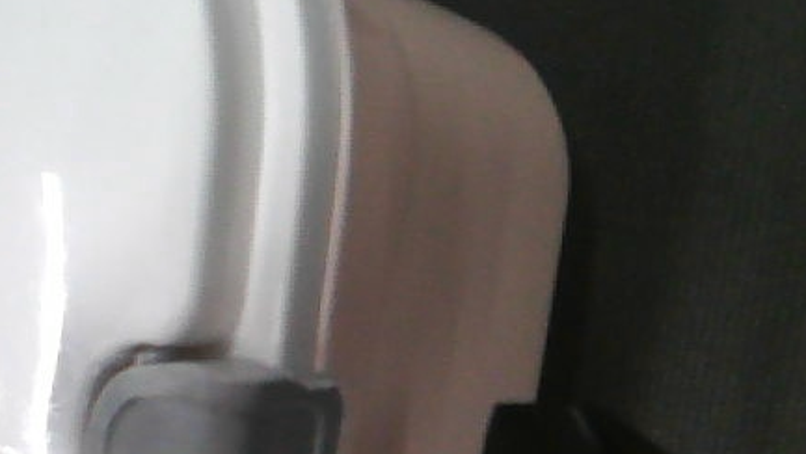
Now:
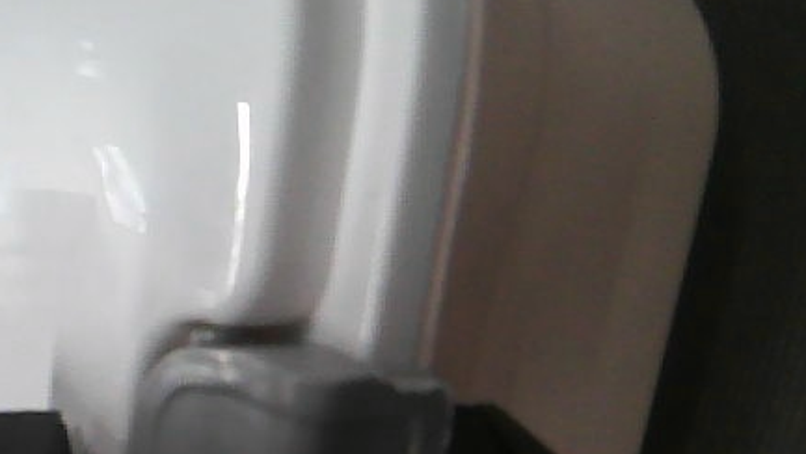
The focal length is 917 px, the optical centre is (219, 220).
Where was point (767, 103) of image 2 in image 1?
[608, 154]
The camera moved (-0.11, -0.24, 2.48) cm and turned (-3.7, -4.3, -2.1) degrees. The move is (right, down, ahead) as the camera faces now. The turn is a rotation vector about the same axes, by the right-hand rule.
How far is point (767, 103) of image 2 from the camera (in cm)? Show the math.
Same point in image 1: (608, 154)
Lens distortion: small
Corrected for the turn = (608, 154) rotated by (3.7, 4.3, 2.1) degrees = (698, 107)
Parallax in x = 698 - 767 = -69 px
Pixels from centre = 698 - 219 = 479 px
Depth = (focal length * move right - pixels from centre * move ahead) / parallax = (917 * (-0.11) - 479 * 2.48) / (-69) = (-100.87 - 1187.92) / (-69) = -1288.79 / (-69) = 18.7 cm
